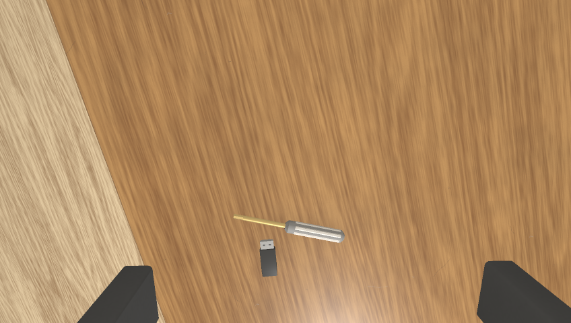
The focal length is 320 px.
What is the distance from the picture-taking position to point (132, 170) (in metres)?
0.32

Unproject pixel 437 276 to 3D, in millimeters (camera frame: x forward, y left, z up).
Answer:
(359, -169, -129)

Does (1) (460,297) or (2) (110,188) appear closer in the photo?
(1) (460,297)

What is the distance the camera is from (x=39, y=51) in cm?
102.1

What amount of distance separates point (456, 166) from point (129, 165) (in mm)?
334

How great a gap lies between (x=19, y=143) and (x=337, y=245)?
120.0 cm

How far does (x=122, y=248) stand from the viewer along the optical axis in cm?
115.9

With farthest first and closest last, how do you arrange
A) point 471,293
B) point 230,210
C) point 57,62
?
point 57,62, point 471,293, point 230,210

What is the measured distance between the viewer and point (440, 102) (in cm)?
32.1

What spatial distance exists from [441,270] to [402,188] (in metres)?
0.11

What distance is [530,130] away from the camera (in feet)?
1.08

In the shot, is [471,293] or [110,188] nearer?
[471,293]

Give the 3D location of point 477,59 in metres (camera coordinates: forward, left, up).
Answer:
(0.314, -0.187, 0.100)

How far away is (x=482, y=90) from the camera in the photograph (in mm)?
320

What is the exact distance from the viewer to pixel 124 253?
116.3 cm

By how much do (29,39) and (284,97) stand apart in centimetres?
111.4

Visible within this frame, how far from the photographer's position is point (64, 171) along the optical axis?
3.600 feet
